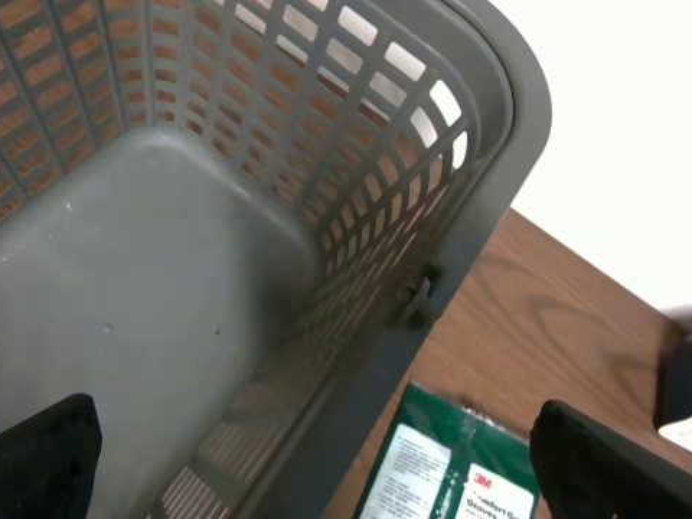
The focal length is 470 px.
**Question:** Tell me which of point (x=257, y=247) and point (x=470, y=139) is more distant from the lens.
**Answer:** Point (x=257, y=247).

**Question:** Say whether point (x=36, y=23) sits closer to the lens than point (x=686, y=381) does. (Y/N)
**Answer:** Y.

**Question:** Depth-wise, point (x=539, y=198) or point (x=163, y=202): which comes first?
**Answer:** Point (x=163, y=202).

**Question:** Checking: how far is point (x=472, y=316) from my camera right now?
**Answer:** 0.509 metres.

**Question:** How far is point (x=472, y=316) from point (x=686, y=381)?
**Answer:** 0.236 metres.

